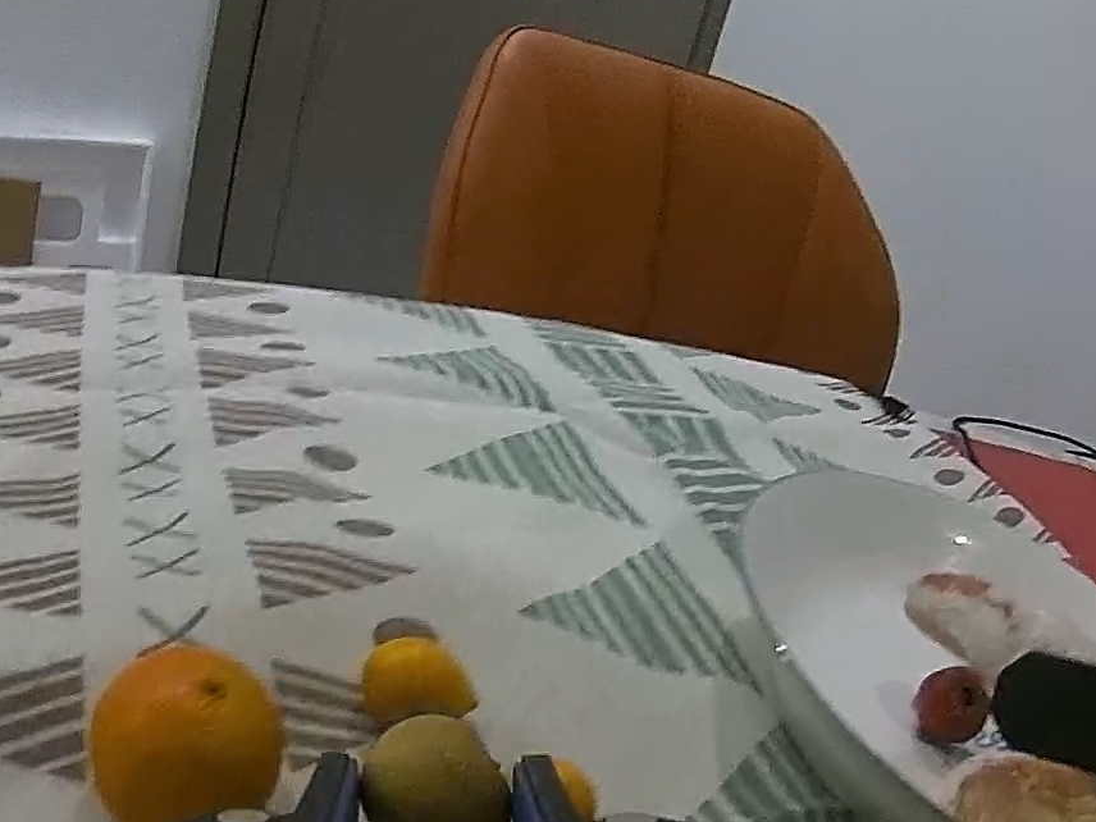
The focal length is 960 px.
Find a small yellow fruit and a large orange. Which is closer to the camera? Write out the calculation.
Small yellow fruit: at (410, 676), depth ~ 22.7 cm
Large orange: at (182, 734), depth ~ 17.6 cm
Comparison: 17.6 < 22.7
Answer: large orange
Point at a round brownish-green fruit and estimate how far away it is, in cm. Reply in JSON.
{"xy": [438, 808], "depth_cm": 13.8}
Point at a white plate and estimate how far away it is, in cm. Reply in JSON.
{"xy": [836, 548], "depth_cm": 32.0}
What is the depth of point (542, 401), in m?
0.407
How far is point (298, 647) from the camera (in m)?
0.241
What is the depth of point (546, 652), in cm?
26.6
